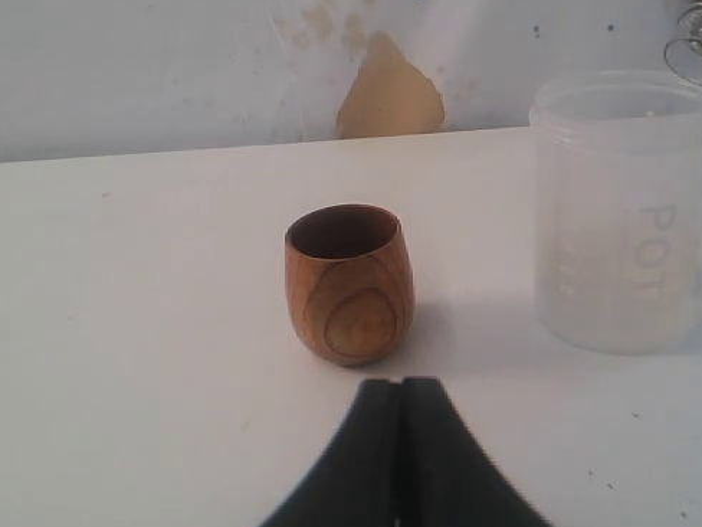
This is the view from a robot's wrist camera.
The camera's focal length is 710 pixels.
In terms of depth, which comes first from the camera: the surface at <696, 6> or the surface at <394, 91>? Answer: the surface at <696, 6>
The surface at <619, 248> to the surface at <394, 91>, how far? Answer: 39.3 cm
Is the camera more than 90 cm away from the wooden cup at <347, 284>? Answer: no
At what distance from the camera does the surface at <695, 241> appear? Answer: 37.7 cm
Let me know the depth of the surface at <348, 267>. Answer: 37.1 cm
